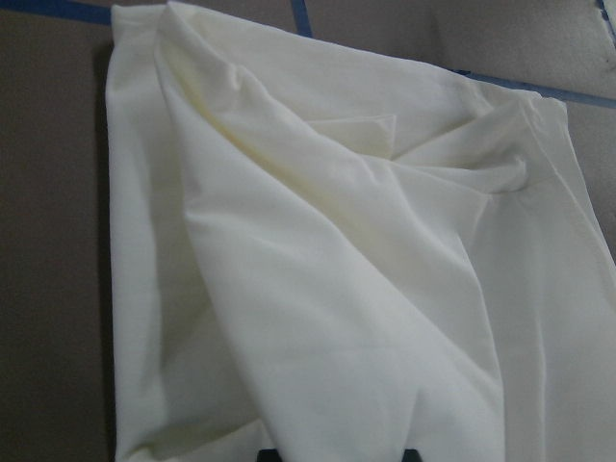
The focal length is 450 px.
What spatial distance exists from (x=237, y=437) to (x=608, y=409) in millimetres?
249

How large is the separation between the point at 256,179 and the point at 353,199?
0.173 ft

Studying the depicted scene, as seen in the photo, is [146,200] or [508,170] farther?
[508,170]

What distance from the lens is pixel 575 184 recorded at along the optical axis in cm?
31.0

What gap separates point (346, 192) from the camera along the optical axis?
8.51 inches

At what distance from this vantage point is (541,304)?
0.283 meters

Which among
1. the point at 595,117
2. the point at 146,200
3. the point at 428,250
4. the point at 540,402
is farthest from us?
the point at 595,117

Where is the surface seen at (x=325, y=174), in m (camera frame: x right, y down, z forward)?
(0.008, -0.028, 0.212)

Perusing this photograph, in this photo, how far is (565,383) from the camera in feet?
0.907

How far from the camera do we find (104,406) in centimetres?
16.1

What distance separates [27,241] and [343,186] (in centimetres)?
13.3

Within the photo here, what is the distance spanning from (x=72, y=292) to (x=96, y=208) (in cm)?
3.4

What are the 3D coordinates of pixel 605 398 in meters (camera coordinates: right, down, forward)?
(0.191, 0.106, 0.286)

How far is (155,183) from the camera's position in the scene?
0.189m

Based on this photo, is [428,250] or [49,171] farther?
[428,250]

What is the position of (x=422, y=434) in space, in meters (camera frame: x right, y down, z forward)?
(0.048, 0.085, 0.190)

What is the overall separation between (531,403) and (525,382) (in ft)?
0.040

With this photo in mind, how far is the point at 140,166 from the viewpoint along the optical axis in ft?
0.618

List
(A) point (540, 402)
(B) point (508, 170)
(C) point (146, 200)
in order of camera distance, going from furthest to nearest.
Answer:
(B) point (508, 170) → (A) point (540, 402) → (C) point (146, 200)

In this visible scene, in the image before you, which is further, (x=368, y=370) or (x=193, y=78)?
(x=193, y=78)

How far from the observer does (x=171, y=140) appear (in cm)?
19.7

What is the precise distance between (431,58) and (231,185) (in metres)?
0.201

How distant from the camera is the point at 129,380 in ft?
0.543
